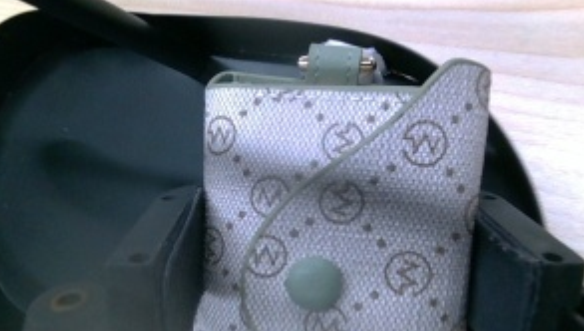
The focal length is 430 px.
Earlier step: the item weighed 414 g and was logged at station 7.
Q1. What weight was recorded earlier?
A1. The recorded weight was 414 g.

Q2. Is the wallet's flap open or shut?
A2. Shut

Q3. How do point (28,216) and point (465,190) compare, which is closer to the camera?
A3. point (465,190)

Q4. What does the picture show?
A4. A gripper's dark jaws are on either side of a pale patterned wallet with green trim, above a black pan or tray on a light wood-grain surface.

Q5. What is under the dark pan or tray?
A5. A light wood-grain surface

